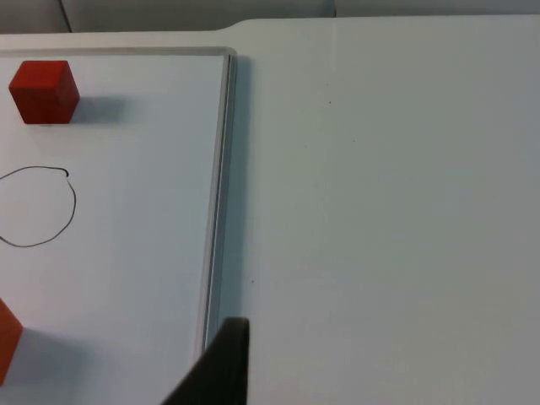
From this vantage point, how far off is the circle @ <34, 207> (centimetres)? Answer in JSON. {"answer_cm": 49.8}
What's the z-distance of the red cube @ <45, 92> from the camera (centimetres)? Answer in JSON. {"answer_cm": 54.4}
what depth is the spot at pixel <325, 213> at
(Unit: centimetres) Answer in JSON. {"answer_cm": 49.3}
